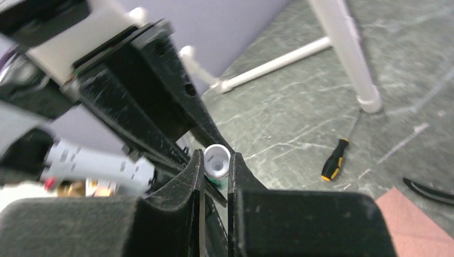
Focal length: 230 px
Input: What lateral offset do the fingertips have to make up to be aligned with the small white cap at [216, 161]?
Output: About 0.2 cm to the left.
